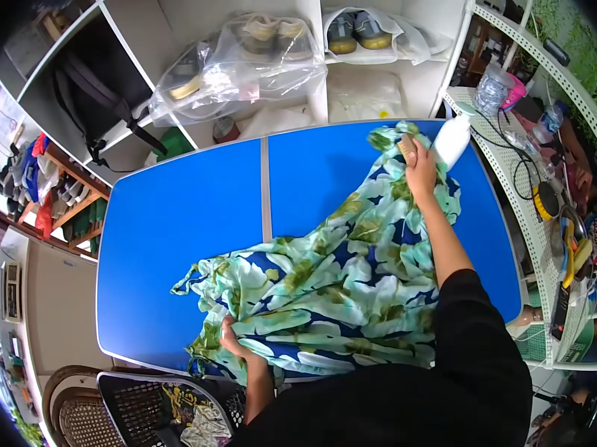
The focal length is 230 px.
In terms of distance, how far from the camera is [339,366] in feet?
1.06

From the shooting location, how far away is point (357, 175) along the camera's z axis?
19.89 inches

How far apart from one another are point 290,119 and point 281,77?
0.40 meters

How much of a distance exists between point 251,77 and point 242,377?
0.63 metres

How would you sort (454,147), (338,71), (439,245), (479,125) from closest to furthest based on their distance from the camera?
(439,245)
(454,147)
(479,125)
(338,71)

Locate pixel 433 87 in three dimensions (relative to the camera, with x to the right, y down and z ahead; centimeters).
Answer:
(46.7, -48.0, 58.8)

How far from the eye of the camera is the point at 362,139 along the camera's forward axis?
0.53 metres

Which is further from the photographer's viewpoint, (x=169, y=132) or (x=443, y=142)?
(x=169, y=132)

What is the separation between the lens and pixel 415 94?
2.354ft

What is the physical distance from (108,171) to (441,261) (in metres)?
1.05

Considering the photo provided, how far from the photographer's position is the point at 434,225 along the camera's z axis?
0.37m

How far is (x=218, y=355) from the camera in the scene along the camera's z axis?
377 mm

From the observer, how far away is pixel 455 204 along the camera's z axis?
0.45 meters

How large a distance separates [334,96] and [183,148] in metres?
0.62

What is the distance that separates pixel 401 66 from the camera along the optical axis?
2.320 ft

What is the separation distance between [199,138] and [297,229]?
0.56 m

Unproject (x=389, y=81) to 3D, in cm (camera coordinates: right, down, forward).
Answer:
(36.0, -57.5, 73.5)

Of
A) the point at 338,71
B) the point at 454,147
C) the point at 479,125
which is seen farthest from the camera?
the point at 338,71

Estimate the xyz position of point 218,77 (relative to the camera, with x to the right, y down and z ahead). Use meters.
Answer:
(-0.183, -0.330, 0.415)

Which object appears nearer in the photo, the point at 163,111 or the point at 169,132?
the point at 163,111

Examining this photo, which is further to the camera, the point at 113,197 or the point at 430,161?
the point at 113,197

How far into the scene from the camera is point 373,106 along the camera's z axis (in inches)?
29.46

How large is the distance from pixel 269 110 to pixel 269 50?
0.47 meters
